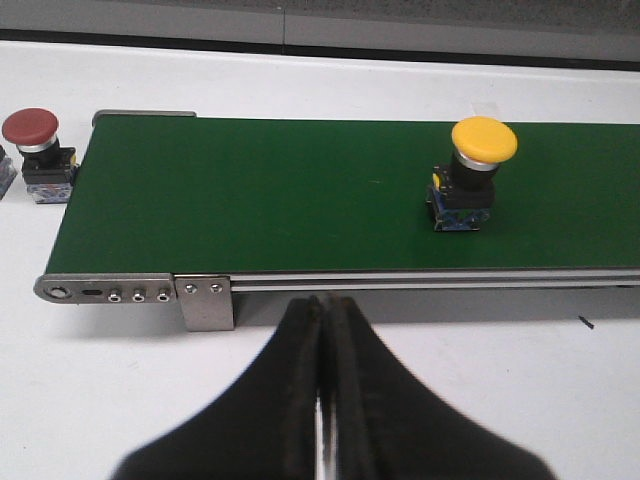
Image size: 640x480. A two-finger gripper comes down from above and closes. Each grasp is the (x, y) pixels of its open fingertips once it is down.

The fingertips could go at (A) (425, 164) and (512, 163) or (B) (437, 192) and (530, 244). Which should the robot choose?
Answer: A

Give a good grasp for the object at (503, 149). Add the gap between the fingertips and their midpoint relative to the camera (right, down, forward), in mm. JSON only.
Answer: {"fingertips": [[428, 170], [514, 172]], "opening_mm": 56, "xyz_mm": [97, -30, 317]}

